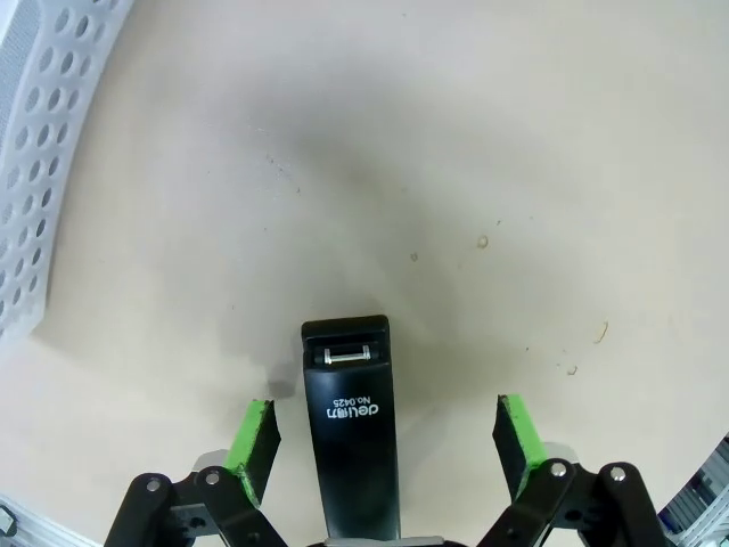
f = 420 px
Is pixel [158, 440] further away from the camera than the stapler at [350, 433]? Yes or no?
yes
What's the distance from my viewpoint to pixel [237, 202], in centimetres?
roughly 12.6 cm
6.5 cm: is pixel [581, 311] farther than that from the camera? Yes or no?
yes
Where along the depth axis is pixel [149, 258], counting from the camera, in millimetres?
roughly 134 mm
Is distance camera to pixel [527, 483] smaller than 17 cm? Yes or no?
yes
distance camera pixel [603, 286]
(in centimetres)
roughly 13.2 cm
